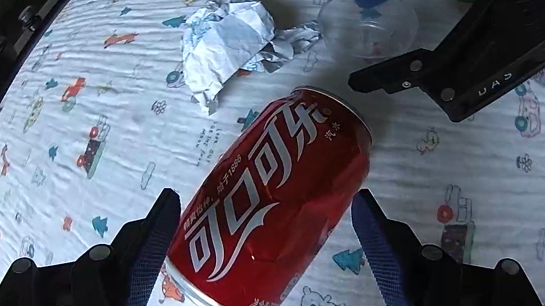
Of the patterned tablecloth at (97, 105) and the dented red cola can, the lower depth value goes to the dented red cola can.
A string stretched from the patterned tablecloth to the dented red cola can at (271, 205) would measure 9 inches.
